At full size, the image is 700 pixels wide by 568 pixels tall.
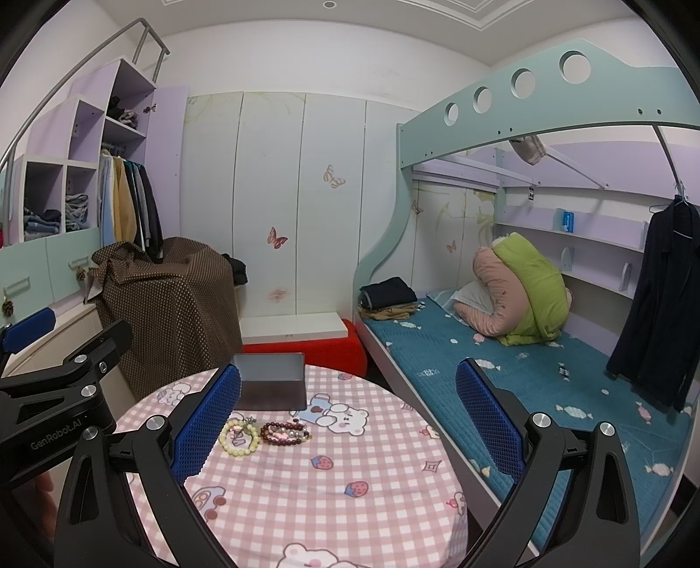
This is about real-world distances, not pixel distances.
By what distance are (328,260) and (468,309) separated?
3.071ft

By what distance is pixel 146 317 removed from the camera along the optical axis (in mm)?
831

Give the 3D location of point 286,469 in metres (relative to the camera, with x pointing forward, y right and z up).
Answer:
(0.316, -0.083, -0.254)

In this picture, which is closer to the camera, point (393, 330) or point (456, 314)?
point (393, 330)

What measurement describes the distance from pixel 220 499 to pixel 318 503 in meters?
0.13

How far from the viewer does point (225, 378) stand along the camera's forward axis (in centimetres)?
9.8

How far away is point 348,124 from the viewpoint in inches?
60.03

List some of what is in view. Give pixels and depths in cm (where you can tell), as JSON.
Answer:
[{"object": "red bracelet", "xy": [285, 433]}, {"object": "grey box", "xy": [269, 381], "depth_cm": 42.3}, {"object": "yellow bracelet", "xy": [239, 438]}]

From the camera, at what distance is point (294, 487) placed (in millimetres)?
286

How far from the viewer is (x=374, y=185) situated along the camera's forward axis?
1.67 m

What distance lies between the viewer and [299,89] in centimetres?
139.7

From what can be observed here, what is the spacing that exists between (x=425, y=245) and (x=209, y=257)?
1404 millimetres

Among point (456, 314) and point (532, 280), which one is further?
point (456, 314)

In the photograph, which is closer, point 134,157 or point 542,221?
point 134,157

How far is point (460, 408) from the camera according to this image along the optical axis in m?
0.81

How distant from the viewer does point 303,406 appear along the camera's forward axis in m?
0.45

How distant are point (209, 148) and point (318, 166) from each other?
0.71m

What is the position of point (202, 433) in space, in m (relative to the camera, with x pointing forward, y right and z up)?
(0.074, -0.049, -0.049)
